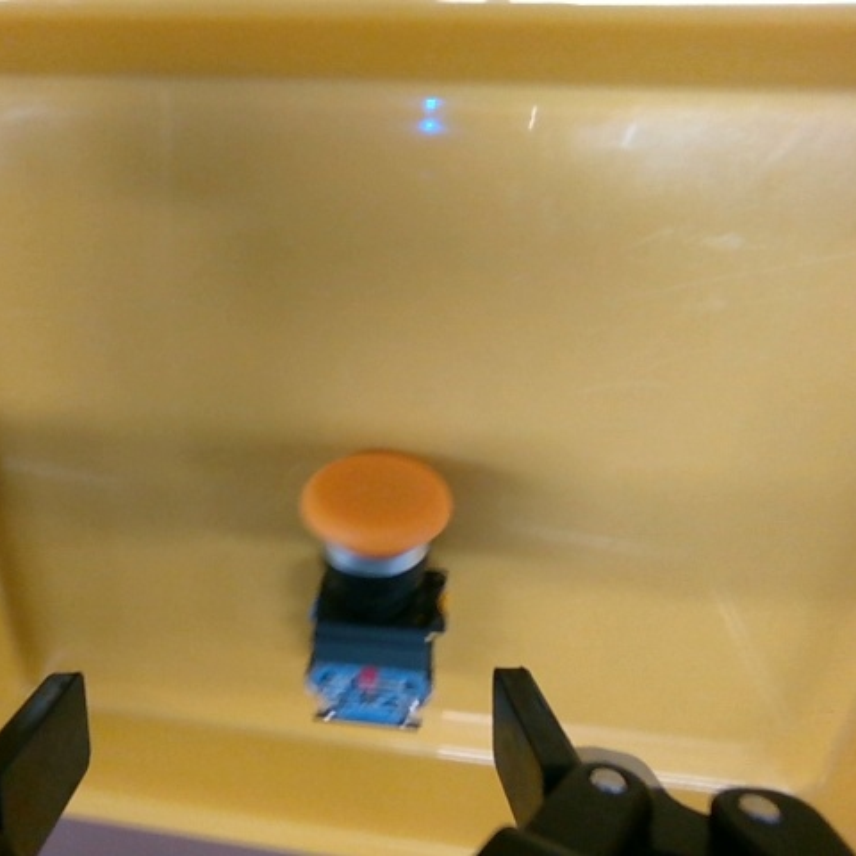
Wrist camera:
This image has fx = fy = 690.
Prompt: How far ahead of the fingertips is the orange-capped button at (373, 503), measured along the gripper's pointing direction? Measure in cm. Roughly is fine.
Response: 2 cm.

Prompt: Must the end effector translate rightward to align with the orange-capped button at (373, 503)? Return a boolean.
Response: True

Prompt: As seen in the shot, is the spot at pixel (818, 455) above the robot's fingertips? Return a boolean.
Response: True.

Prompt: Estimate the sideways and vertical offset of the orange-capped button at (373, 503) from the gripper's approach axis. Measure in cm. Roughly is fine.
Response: 2 cm to the right and 4 cm up.

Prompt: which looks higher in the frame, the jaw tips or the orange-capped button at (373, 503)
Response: The orange-capped button at (373, 503).

